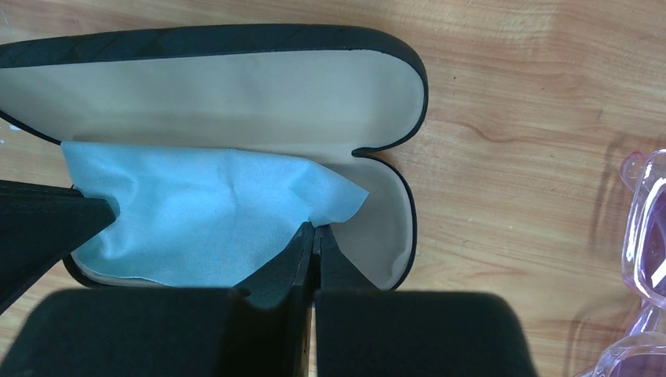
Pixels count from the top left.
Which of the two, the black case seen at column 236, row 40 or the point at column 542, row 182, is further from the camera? Looks like the point at column 542, row 182.
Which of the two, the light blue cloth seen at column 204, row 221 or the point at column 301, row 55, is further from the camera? Looks like the light blue cloth seen at column 204, row 221.
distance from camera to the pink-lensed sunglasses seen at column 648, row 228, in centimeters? Roughly 14.9 centimeters from the viewpoint.
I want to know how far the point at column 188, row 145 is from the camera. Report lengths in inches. Estimated at 6.0 inches.
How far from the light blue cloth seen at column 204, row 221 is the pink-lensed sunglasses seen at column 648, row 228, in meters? It comes to 0.200 meters.
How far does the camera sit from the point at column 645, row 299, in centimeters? 16.0 centimeters, roughly.
